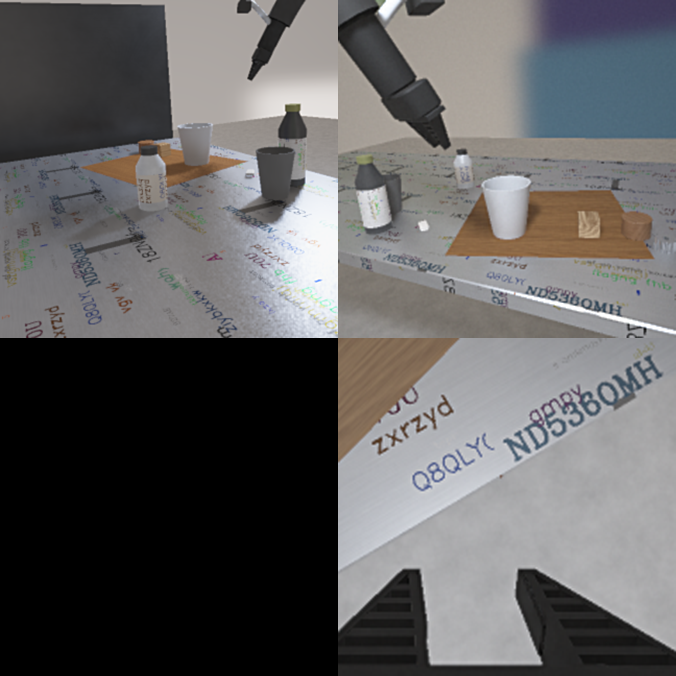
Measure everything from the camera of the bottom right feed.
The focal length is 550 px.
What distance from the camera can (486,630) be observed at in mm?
1017

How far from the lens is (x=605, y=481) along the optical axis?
108.9cm

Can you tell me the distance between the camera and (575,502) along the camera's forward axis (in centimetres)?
107.1

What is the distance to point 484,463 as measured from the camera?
0.38 metres

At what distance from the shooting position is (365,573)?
960 millimetres

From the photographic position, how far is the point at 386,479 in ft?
1.18

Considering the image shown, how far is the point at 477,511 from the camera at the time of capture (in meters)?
1.02
